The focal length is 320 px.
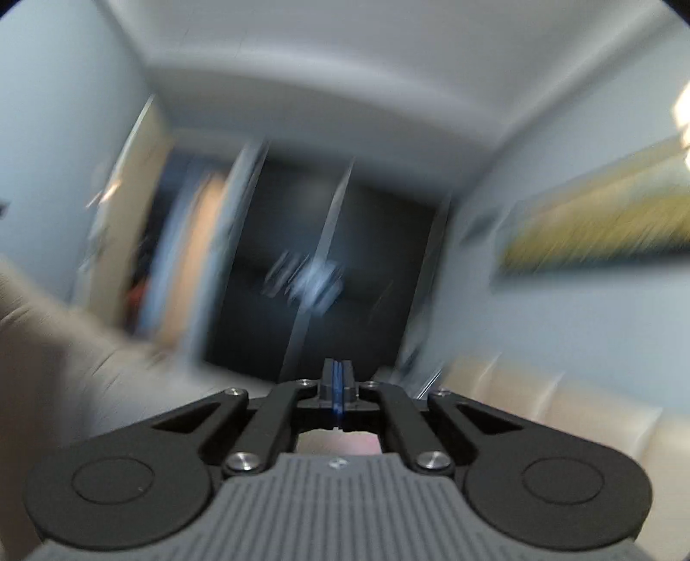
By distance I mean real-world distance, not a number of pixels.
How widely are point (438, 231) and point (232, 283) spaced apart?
1.89m

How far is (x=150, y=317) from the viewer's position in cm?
348.2

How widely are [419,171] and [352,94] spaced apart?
0.94 metres

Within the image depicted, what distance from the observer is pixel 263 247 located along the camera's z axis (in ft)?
8.79

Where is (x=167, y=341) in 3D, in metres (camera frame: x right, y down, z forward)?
(-2.192, 0.685, 3.653)

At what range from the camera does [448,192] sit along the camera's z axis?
8.997 ft

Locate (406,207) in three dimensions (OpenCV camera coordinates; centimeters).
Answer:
(60.9, -72.3, 279.4)

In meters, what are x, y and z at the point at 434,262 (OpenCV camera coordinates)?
(0.859, -0.230, 2.798)

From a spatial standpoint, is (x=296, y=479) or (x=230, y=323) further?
(x=230, y=323)

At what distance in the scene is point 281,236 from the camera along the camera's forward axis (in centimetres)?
269.2

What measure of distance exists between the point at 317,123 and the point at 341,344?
1827 millimetres

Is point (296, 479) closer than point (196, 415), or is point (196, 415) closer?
point (296, 479)

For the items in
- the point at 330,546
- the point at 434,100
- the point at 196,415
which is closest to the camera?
the point at 330,546

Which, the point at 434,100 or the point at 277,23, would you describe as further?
the point at 434,100

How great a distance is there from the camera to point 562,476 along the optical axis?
0.04 meters

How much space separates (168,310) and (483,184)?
374.8 cm

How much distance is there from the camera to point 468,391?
4.749 feet

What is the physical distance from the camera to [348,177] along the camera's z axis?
2.76 meters

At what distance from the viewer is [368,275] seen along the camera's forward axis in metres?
2.74

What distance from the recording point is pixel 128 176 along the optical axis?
1.99 metres

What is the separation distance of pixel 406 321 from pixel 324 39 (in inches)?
90.32

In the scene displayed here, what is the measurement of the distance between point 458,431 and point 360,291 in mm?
2661

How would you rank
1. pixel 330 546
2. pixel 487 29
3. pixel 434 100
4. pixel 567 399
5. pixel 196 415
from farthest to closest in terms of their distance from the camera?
pixel 434 100, pixel 487 29, pixel 567 399, pixel 196 415, pixel 330 546
